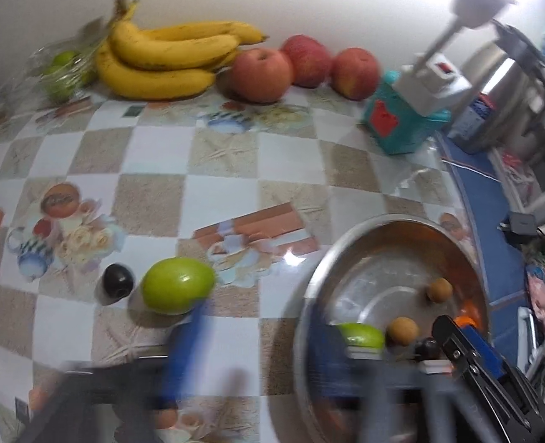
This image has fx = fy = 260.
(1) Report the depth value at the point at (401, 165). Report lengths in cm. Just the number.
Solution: 29.5
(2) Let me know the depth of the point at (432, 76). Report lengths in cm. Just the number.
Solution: 17.4
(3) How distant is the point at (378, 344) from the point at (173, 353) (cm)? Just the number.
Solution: 14.6
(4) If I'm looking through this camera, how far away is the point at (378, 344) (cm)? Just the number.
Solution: 16.1
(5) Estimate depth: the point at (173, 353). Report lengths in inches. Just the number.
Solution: 3.2
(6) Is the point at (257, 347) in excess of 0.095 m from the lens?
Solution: yes
